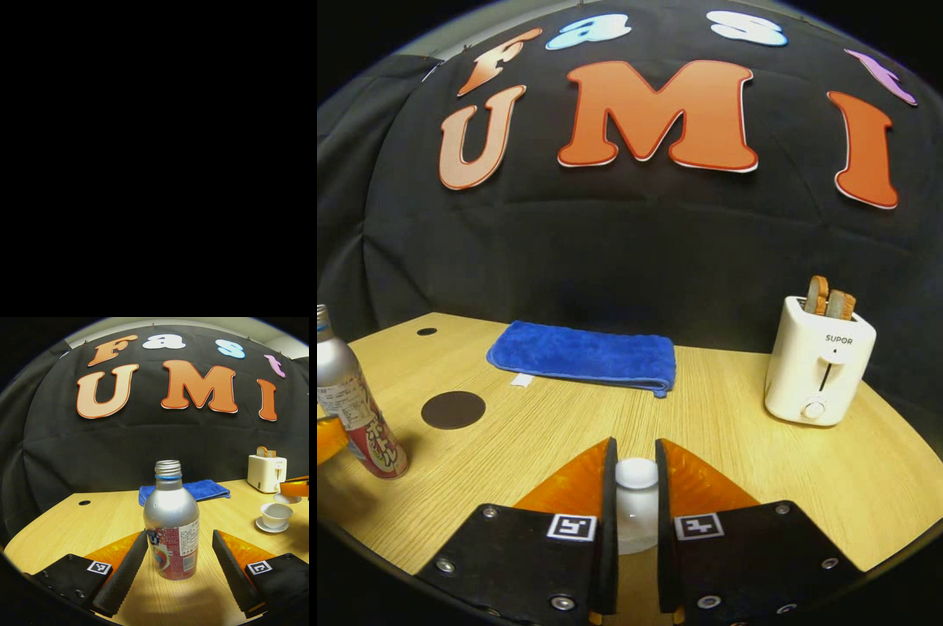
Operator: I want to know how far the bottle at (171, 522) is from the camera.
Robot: 0.115 meters
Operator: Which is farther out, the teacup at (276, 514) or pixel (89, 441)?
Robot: pixel (89, 441)
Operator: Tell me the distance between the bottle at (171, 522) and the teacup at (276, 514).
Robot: 0.282 meters
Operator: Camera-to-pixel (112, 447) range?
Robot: 0.550 meters
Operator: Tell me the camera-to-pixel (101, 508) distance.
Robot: 0.449 meters
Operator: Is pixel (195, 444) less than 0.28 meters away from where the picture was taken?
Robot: no
